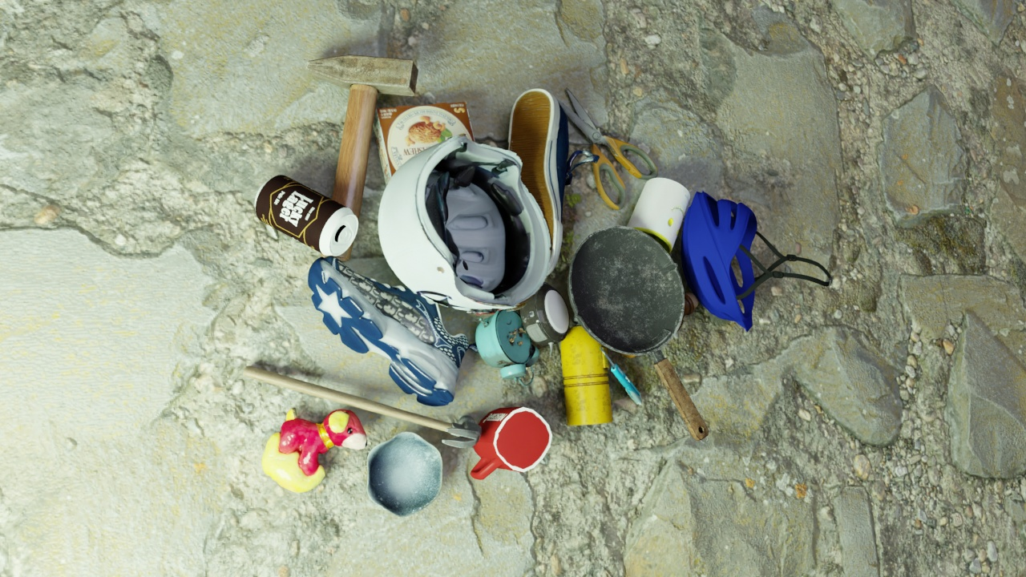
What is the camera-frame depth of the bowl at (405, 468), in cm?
101.4
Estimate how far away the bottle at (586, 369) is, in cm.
113.3
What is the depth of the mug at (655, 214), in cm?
122.0
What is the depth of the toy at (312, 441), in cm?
98.1
